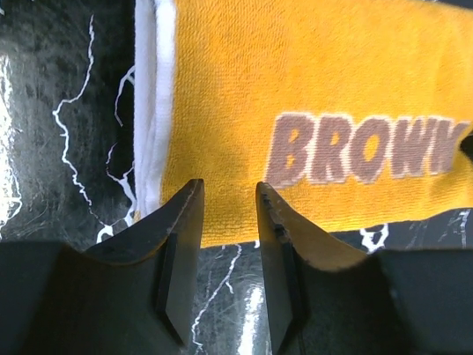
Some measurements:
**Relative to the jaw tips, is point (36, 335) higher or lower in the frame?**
Lower

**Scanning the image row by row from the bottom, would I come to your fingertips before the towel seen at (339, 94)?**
Yes

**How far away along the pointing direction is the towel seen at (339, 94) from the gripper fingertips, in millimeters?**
Roughly 44 mm

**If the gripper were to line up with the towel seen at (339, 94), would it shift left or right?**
Right

